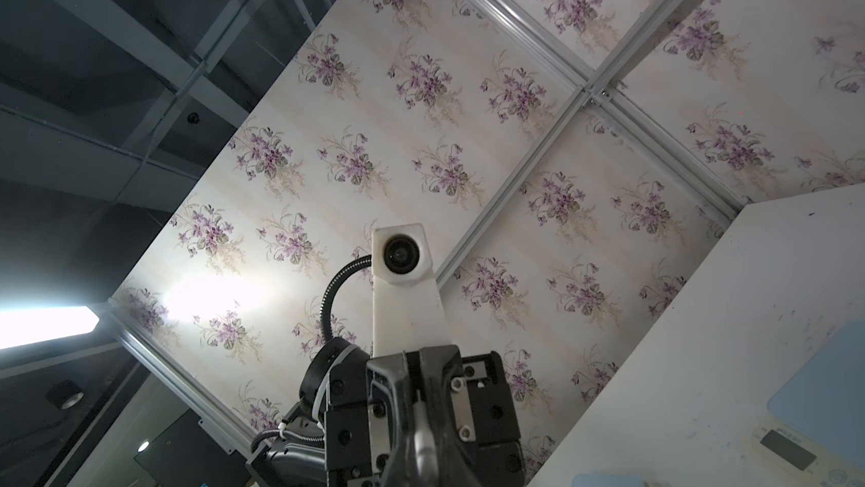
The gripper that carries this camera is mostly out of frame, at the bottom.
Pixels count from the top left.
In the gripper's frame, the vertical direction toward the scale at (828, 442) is down.
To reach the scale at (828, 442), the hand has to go right.
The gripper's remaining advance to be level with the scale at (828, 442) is 154 mm.
